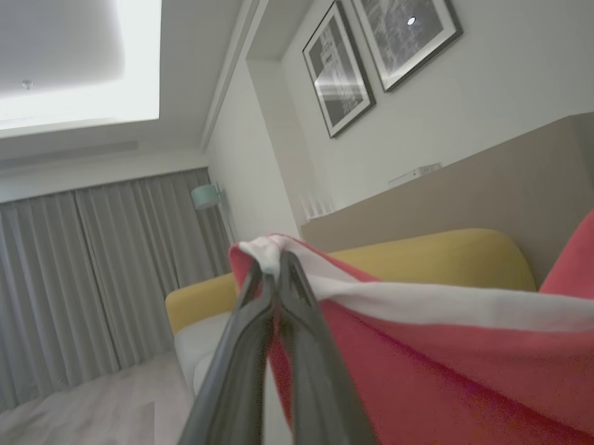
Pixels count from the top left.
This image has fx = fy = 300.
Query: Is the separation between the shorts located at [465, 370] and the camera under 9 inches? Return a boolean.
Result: True
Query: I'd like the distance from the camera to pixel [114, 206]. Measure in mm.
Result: Maybe 3428 millimetres.
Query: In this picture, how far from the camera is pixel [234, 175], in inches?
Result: About 121.5 inches from the camera.
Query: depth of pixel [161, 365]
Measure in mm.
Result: Approximately 2800 millimetres.
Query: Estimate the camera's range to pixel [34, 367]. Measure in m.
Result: About 2.775 metres.
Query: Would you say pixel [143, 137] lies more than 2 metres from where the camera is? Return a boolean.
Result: True
